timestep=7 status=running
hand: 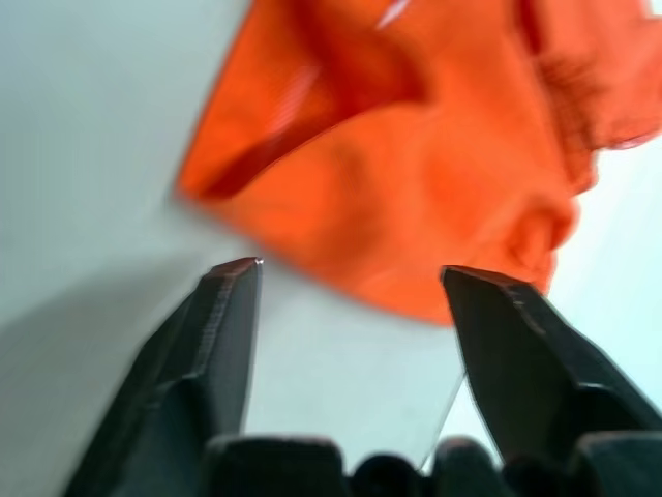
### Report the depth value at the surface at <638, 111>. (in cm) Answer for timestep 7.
26.0 centimeters

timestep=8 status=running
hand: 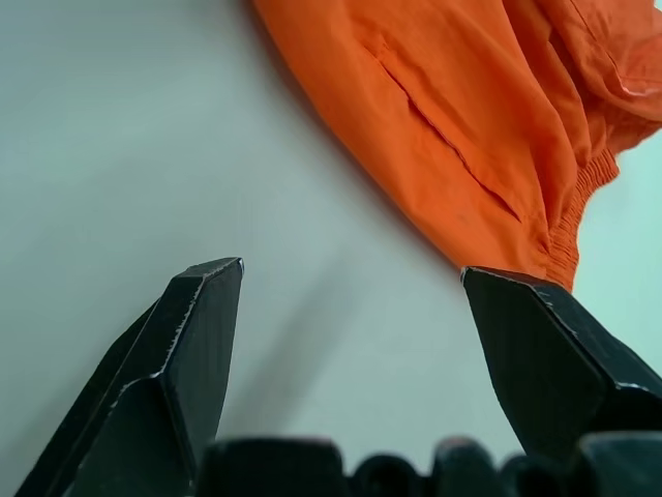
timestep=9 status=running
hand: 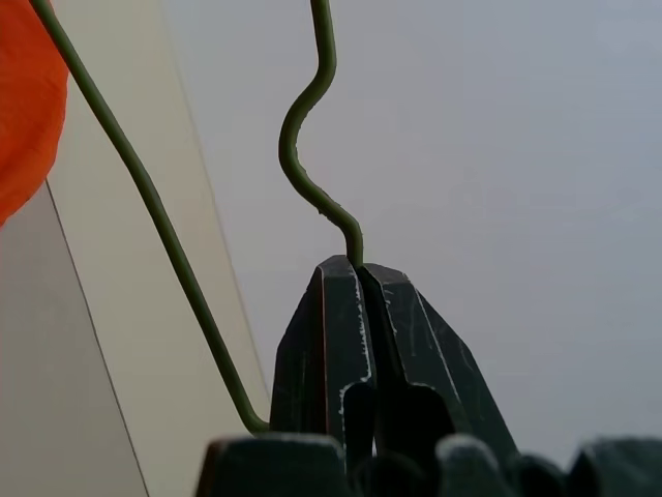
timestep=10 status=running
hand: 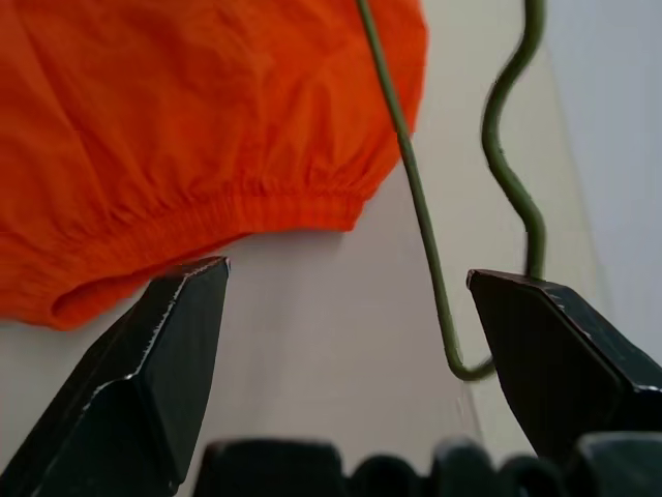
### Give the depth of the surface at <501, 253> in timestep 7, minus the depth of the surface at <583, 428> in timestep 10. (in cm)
19.3 centimeters

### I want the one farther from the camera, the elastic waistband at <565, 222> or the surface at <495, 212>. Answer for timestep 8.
the elastic waistband at <565, 222>

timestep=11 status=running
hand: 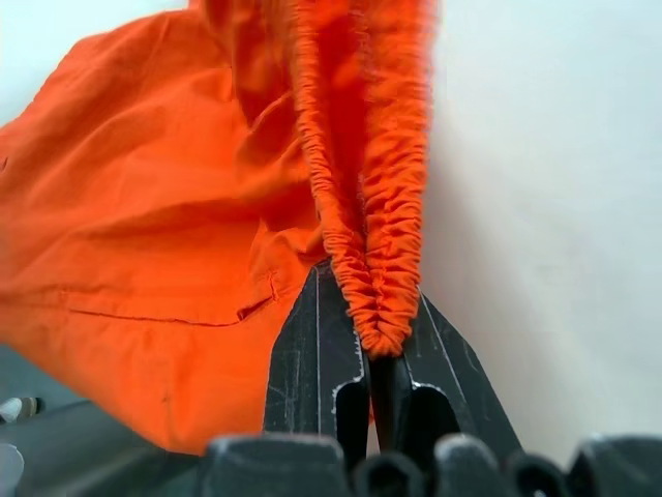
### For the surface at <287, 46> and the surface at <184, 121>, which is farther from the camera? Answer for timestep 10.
the surface at <287, 46>

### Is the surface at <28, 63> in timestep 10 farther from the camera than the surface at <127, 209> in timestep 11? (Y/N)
Y

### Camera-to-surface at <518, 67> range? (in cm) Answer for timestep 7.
17.2 centimeters

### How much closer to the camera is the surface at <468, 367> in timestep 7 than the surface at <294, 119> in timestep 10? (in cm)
20.1 centimeters

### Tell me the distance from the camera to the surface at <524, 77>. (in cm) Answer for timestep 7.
17.7 centimeters

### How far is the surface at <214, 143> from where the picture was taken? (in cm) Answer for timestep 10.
25.5 centimeters

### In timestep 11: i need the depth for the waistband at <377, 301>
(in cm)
6.8 centimeters

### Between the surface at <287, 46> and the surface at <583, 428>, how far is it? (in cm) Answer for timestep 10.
31.3 centimeters

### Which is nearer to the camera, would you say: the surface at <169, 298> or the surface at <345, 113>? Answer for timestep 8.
the surface at <169, 298>

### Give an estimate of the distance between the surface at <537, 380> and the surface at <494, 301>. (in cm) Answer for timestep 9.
14.1 centimeters

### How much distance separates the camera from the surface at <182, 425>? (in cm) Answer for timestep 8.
6.2 centimeters

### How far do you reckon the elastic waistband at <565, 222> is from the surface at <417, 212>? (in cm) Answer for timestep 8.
11.9 centimeters

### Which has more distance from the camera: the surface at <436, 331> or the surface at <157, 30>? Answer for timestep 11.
the surface at <157, 30>

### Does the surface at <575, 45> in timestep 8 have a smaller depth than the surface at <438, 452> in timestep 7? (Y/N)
N

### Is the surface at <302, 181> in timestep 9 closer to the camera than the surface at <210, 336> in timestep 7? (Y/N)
N

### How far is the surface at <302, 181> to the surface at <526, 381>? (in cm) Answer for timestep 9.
65.1 centimeters

